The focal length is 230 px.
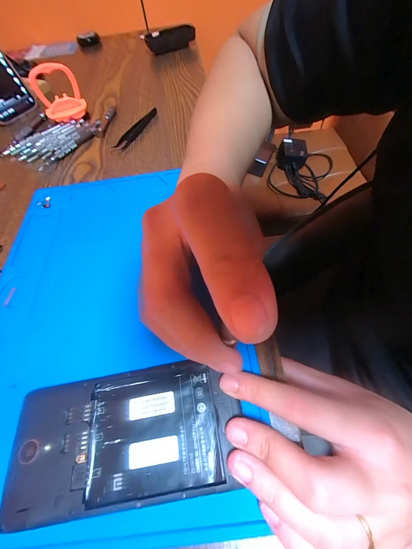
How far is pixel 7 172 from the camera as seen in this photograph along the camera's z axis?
1.065 ft

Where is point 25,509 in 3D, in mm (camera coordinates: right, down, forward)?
(-103, 134, 129)

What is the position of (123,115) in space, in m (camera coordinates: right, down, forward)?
(-0.138, -0.265, 0.380)

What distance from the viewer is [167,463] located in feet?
0.450

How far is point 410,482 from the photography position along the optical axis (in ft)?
0.385

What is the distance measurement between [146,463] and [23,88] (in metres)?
0.581

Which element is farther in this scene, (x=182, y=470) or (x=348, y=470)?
(x=182, y=470)

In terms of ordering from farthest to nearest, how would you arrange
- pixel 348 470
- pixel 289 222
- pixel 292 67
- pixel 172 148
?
pixel 289 222 → pixel 172 148 → pixel 292 67 → pixel 348 470

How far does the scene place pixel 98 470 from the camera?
0.455 feet

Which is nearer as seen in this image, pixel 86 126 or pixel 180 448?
pixel 180 448

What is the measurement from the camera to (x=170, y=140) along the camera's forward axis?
0.331 metres

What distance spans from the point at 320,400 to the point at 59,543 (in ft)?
0.544

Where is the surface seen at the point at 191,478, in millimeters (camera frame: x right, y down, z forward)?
(-9, 119, 133)

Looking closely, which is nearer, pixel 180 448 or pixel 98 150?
pixel 180 448

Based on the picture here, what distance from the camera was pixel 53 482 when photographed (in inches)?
5.29

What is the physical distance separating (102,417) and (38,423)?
4.1 centimetres

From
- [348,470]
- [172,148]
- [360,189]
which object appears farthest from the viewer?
[360,189]

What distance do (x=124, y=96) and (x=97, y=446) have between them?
502 millimetres

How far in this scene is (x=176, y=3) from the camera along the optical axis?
0.530 meters

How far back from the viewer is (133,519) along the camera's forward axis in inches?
5.12

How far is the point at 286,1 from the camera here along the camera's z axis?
0.651 ft

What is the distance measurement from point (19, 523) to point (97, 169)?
33.6 centimetres

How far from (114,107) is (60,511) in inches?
19.56
